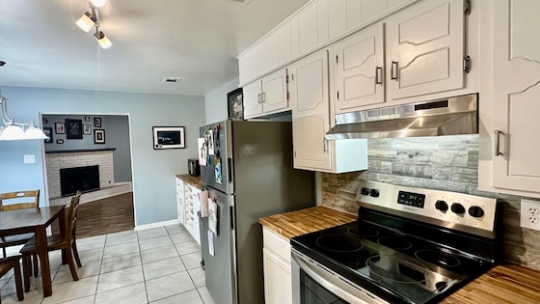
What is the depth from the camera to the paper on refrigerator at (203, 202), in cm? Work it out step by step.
Edge pixels: (203, 190), (203, 217)
Actual size across the line of sight ≈ 24.9 cm
Size in the image = 217 - 190 = 27 px
Focal length ≈ 260 px
Distance from the camera = focal length * actual size / size in the image = 260 * 24.9 / 27 = 239.8 cm
